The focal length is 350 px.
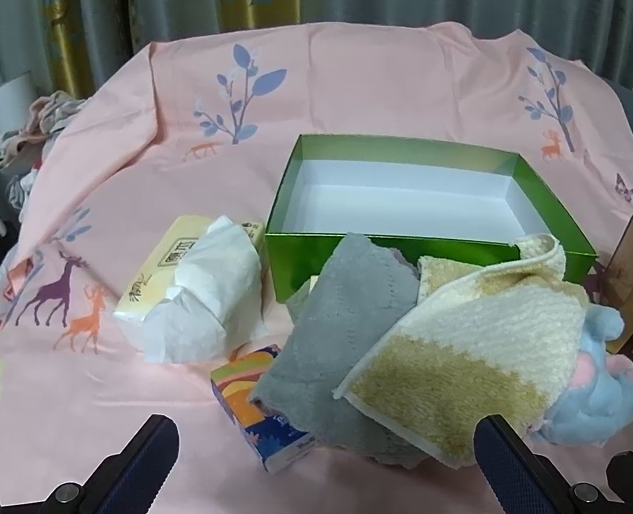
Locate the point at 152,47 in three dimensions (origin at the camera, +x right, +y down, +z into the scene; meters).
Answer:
(-0.316, -0.422, 0.550)

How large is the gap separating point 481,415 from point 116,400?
0.801 feet

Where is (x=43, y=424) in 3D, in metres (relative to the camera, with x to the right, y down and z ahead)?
(-0.222, 0.121, 0.197)

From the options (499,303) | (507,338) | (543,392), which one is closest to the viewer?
(543,392)

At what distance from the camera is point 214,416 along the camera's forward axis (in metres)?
0.211

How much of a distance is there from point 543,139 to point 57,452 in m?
0.788

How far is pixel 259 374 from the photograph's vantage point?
0.683 ft

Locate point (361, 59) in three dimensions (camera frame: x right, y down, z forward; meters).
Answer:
(0.073, -0.347, 0.542)

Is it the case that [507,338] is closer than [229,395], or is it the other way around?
[507,338]

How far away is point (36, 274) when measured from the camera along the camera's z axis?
1.101 ft

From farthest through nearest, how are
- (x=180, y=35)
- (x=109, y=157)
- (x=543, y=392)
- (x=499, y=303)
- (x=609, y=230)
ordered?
(x=180, y=35) > (x=109, y=157) > (x=609, y=230) > (x=499, y=303) > (x=543, y=392)

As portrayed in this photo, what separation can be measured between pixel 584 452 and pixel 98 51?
1235mm

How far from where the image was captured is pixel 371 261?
213mm

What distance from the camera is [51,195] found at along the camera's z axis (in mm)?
484

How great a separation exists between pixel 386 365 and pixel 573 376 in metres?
0.105

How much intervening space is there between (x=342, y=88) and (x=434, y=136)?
174 millimetres

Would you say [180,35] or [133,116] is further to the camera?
[180,35]

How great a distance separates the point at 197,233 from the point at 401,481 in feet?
0.779

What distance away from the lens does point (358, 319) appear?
0.662 ft

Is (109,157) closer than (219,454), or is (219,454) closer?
(219,454)

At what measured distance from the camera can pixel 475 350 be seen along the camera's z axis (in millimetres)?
156

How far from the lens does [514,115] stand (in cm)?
54.2

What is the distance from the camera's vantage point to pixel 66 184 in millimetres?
491
